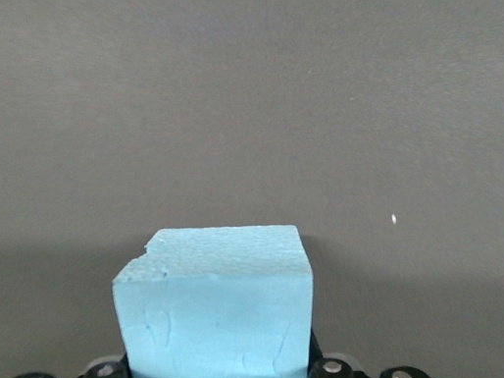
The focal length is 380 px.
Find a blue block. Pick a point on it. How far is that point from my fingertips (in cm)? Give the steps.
Where the fingertips would meet: pixel (230, 351), depth ≈ 16.4 cm
Blue block: pixel (215, 301), depth ≈ 10.8 cm
Ahead = object depth - fingertip depth = 10.8 - 16.4 = -5.6 cm
Right of the fingertips ≈ -0.1 cm
Down from the fingertips ≈ -3.5 cm
Total distance = sqrt(ahead^2 + right^2 + down^2) = sqrt((-5.6)^2 + (-0.1)^2 + (-3.5)^2) = 6.6 cm
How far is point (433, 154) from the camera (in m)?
0.179
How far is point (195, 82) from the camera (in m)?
0.183
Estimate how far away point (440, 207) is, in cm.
18.1
